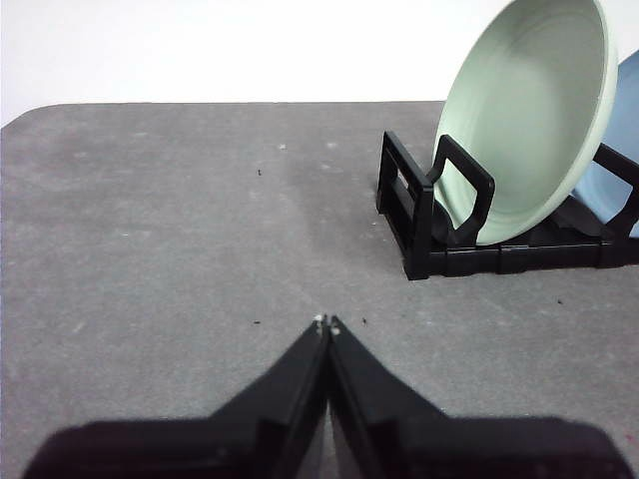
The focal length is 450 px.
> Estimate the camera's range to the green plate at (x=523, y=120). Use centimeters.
36.1 cm, roughly.
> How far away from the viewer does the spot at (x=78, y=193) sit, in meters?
Around 0.446 m.
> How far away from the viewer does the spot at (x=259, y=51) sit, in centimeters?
Somewhere near 68.2 cm.
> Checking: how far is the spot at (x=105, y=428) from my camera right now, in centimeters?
Roughly 5.6 cm from the viewpoint.
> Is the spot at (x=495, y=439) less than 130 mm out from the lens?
Yes
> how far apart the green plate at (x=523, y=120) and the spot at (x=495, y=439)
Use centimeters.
My estimate is 35.6 cm.
